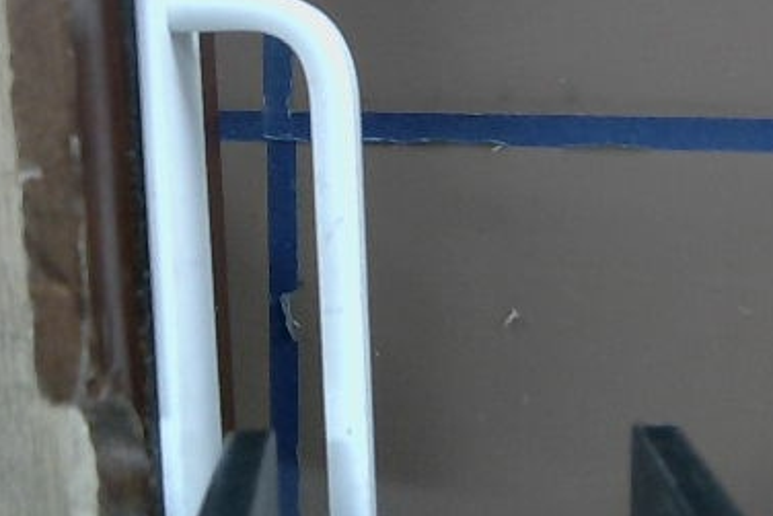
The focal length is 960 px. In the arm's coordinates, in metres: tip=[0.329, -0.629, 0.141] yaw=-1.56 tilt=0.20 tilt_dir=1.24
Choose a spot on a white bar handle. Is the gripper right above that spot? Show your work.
White bar handle: at (173, 11)
Spot straight below the gripper: (507, 298)
Gap right in the picture ≈ -0.042 m
Gap up in the picture ≈ 0.077 m
Picture right, in the arm's axes = (cos(yaw), sin(yaw)) = (cos(-1.56), sin(-1.56)) = (0.011, -1.000)
Picture up, in the arm's axes = (-sin(yaw), cos(yaw)) = (1.000, 0.011)
Move = gap right · picture right + gap up · picture up = -0.042 · (0.011, -1.000) + 0.077 · (1.000, 0.011) = (0.077, 0.043) m
New position = tip + move = (0.329, -0.629) + (0.077, 0.043) = (0.406, -0.586) m
Length of the move = √(0.077² + 0.043²) = 0.088 m
Lined up (within 0.02 m)? 0.088 ≥ 0.02, so no
